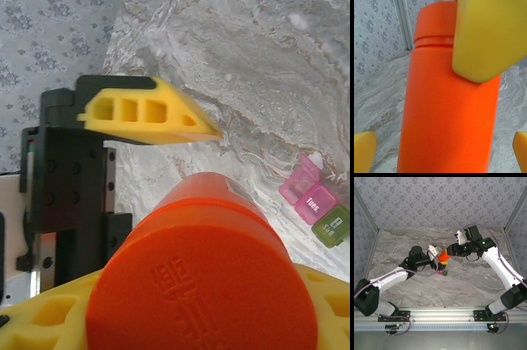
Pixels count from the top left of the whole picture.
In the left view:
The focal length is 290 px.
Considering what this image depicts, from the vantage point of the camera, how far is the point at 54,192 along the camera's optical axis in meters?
0.15

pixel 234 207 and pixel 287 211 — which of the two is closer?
pixel 234 207

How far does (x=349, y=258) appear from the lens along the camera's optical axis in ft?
0.94

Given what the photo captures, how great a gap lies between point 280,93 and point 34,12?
0.54 metres

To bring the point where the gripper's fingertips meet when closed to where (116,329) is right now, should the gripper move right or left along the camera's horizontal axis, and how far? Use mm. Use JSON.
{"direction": "left", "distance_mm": 21}

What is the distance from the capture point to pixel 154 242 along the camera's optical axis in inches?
2.37

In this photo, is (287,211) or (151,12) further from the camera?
(151,12)

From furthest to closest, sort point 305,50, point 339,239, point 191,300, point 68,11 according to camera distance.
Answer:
1. point 68,11
2. point 305,50
3. point 339,239
4. point 191,300

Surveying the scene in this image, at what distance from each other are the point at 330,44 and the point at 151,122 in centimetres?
29.8

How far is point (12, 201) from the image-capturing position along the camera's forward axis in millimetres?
147

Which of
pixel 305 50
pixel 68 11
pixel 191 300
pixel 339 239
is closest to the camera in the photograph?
pixel 191 300

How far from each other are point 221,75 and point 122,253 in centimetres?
40.8

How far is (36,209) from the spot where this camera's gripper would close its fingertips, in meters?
0.10

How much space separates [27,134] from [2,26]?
22.24 inches

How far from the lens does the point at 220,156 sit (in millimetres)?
414

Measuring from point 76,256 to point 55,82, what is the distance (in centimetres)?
61.8

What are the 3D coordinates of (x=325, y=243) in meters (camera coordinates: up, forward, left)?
(-0.071, 0.283, -0.156)

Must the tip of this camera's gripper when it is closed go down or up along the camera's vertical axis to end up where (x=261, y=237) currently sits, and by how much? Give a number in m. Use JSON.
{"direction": "up", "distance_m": 0.022}

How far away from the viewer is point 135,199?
1.777 ft

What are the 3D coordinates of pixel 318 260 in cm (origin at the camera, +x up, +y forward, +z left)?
(-9.7, 30.8, -16.3)

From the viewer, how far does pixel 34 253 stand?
150mm

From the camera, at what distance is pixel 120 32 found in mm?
623

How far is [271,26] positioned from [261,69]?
5.9 cm

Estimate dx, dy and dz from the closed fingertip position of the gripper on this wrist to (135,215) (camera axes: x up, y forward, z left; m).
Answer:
(-0.040, 0.443, 0.080)

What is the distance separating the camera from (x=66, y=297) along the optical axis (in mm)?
73

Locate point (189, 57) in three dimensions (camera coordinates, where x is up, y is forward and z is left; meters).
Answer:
(0.197, 0.474, -0.024)

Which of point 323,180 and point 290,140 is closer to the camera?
point 323,180
